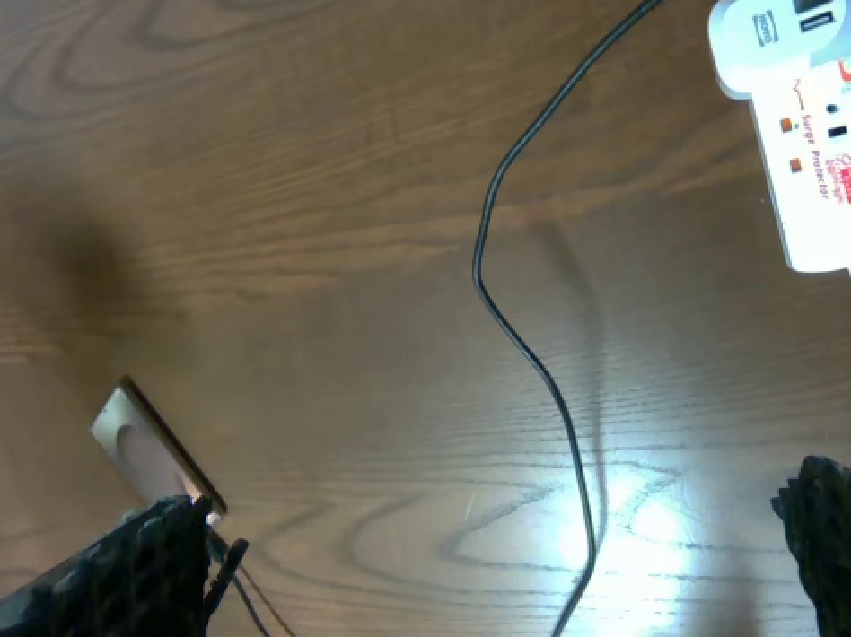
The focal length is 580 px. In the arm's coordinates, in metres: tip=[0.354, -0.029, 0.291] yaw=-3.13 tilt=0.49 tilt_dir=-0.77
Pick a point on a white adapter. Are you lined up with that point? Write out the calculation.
White adapter: pixel (798, 38)
Spot straight below the gripper: (645, 329)
Error right in the picture ≈ 0.073 m
Error up in the picture ≈ 0.150 m
Picture right, in the arm's axes = (cos(yaw), sin(yaw)) = (cos(-3.13), sin(-3.13)) = (-1.000, -0.012)
Picture up, in the arm's axes = (-sin(yaw), cos(yaw)) = (0.012, -1.000)
Move = error right × picture right + error up × picture up = 0.073 × (-1.000, -0.012) + 0.150 × (0.012, -1.000) = (-0.071, -0.151) m
Target = tip + move = (0.354, -0.029) + (-0.071, -0.151) = (0.283, -0.180) m
Length of the move = √((-0.071)² + (-0.151)²) = 0.167 m
Lined up (within 0.02 m)? 0.167 ≥ 0.02, so no
